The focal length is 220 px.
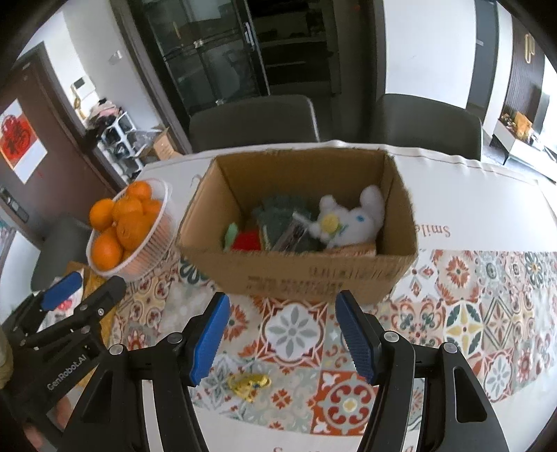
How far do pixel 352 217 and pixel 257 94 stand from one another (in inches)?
53.19

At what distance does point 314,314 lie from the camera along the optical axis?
0.281 m

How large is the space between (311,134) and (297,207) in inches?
11.46

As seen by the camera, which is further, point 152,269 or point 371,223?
point 152,269

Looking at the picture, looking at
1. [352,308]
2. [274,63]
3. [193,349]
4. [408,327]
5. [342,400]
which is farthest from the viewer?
[274,63]

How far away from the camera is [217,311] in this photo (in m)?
0.099

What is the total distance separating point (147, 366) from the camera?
0.197ft

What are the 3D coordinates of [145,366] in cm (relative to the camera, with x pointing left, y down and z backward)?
(5.4, 5.5, -6.0)

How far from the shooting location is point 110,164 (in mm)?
1432

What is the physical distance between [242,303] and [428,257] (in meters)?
0.312

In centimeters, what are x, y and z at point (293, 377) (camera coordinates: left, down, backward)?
(-1.9, 20.0, -23.4)

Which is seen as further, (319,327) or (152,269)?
(152,269)

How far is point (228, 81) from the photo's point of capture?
118.9 centimetres

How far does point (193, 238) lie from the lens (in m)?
0.234

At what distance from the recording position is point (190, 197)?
48.3cm

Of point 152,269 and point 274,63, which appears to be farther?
point 274,63

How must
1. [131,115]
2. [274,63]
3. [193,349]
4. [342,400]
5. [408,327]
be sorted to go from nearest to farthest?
1. [193,349]
2. [342,400]
3. [408,327]
4. [131,115]
5. [274,63]

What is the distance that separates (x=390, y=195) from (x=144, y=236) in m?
0.383

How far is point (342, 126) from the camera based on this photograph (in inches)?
59.46

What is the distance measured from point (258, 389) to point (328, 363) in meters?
0.104

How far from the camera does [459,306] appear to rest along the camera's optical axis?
9.01 inches

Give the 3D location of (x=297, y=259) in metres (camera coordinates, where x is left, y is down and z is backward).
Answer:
(-0.015, 0.028, -0.177)

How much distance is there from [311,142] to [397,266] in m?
0.436
